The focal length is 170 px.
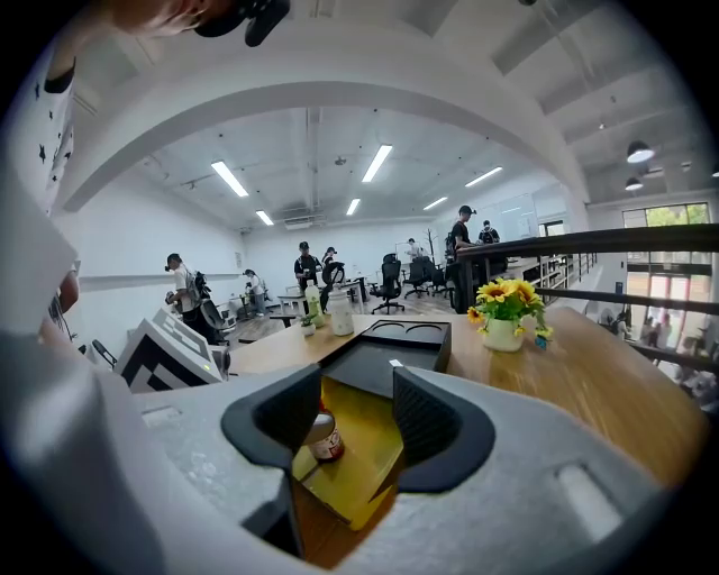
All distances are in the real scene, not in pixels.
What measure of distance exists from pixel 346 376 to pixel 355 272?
5.277m

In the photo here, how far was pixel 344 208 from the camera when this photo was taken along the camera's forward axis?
5.447 meters

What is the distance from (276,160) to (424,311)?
13.470 ft

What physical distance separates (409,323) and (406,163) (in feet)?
15.525

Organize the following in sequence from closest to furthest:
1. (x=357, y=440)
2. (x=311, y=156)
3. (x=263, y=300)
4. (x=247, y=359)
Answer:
(x=357, y=440), (x=247, y=359), (x=311, y=156), (x=263, y=300)

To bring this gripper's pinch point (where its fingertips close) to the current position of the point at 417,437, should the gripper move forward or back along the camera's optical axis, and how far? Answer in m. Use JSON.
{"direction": "back", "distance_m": 0.041}

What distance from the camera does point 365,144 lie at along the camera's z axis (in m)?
2.969

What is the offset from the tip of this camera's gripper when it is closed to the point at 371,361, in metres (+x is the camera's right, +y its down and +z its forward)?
(0.031, 0.093, 0.205)

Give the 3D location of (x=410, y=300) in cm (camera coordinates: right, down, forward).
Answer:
(122.8, 35.9, 392.5)

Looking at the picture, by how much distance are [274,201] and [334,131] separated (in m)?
2.772

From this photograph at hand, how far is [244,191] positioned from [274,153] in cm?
94.2

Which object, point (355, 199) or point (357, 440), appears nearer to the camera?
point (357, 440)

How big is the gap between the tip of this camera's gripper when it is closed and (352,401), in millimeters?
215

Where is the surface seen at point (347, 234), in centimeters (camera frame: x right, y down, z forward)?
(-37.0, -170.0, 549.2)

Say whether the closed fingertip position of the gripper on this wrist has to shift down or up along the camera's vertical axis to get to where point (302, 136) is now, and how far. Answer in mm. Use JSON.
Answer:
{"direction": "up", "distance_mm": 2672}

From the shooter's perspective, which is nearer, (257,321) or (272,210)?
(257,321)

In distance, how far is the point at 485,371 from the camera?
278 mm

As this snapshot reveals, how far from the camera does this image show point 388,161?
11.695 ft

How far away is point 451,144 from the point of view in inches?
117.67

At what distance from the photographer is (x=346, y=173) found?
3942 millimetres

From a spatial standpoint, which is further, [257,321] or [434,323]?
[257,321]

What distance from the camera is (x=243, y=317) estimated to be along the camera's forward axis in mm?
4741

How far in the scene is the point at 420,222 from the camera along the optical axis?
5.545 meters

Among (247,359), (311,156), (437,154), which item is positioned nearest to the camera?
(247,359)

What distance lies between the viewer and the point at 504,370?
26.0 centimetres

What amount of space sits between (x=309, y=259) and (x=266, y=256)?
3405 mm

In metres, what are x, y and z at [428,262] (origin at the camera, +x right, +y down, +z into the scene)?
(1.734, -0.576, 4.031)
